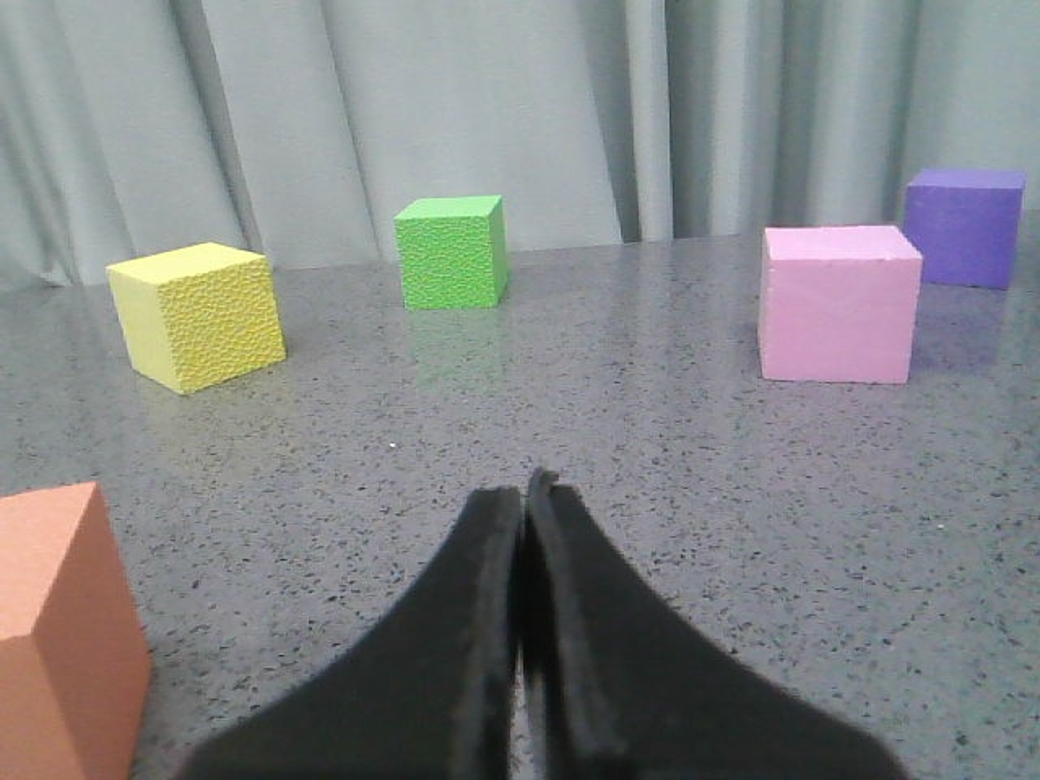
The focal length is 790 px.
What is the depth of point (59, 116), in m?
0.586
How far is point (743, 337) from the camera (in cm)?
43.3
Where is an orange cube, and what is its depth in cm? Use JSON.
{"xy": [73, 649], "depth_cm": 17.3}
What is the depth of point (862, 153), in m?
0.638
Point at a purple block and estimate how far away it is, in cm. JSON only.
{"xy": [962, 212], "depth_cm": 47.0}
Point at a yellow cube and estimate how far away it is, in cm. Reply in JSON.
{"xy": [197, 307], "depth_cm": 40.3}
